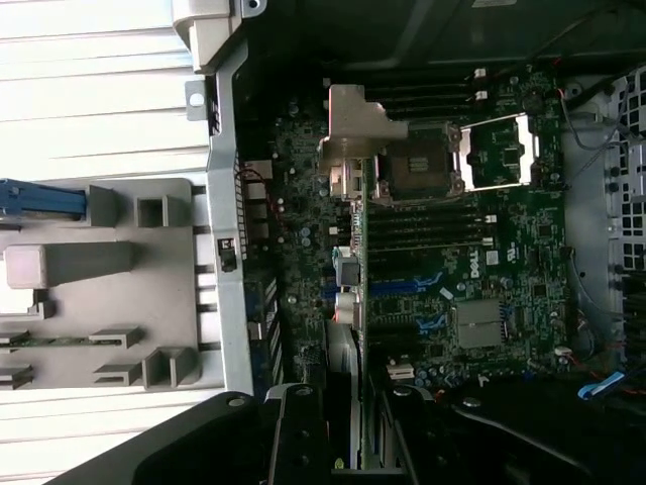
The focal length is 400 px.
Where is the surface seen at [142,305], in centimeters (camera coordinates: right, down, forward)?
(-18.0, 5.8, 39.7)

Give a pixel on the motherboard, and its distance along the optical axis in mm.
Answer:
[505,241], 386 mm

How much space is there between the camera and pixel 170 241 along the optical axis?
395 mm

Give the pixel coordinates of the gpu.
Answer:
(347, 303)

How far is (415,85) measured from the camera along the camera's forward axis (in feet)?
1.233

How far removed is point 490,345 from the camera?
15.11 inches

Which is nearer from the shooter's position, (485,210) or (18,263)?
(18,263)

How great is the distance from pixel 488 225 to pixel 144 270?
338 mm

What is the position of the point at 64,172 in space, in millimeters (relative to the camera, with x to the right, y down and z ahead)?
(-260, -76, 397)

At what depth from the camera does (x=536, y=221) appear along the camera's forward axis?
0.386 meters

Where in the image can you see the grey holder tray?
(152,273)

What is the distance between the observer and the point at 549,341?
0.391 metres

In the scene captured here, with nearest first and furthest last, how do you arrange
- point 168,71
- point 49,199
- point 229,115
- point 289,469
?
point 289,469
point 229,115
point 49,199
point 168,71

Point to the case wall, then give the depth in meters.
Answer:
(227, 201), 0.231 meters

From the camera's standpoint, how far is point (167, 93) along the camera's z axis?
0.393 m

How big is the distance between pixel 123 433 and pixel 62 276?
218 mm

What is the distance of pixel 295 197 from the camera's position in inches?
14.58

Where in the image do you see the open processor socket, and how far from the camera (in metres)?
(434, 161), 0.379 metres

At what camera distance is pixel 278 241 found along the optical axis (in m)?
0.379

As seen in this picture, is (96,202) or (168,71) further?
(168,71)

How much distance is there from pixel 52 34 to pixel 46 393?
1.189 feet

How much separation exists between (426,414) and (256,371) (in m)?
0.195
